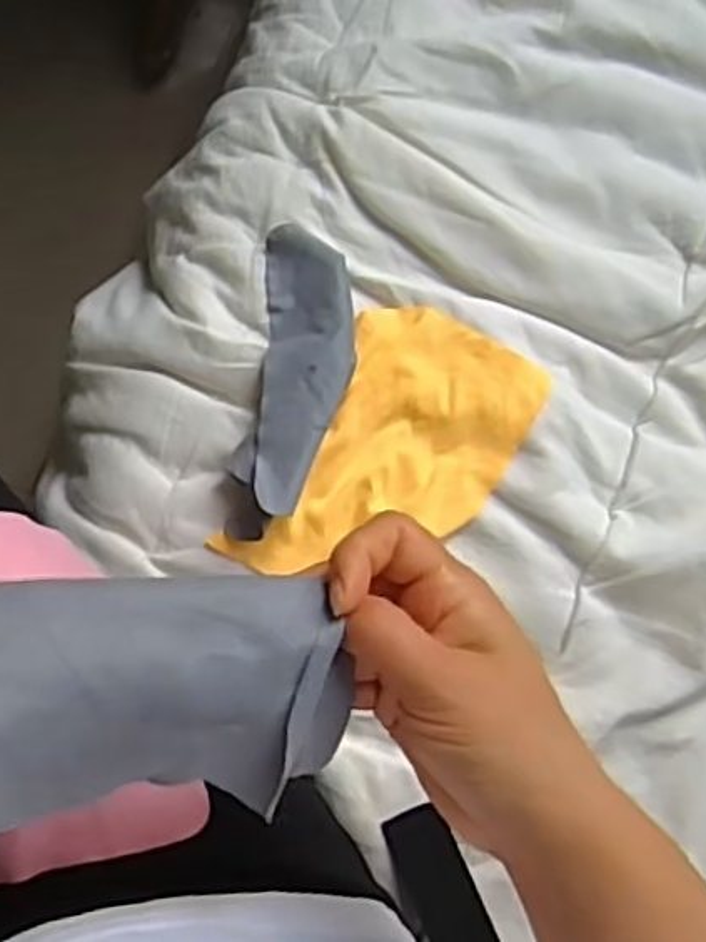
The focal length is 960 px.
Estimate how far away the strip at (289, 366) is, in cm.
48.6
